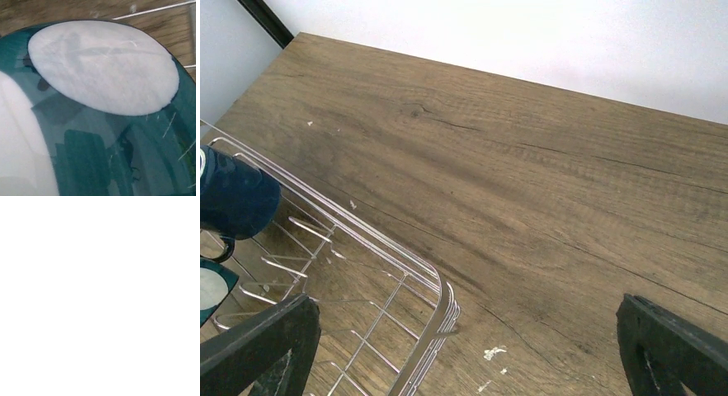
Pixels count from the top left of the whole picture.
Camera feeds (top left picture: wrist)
The gap between the jaw tips and the small bowl @ column 106, row 127 is about 1.6 in.
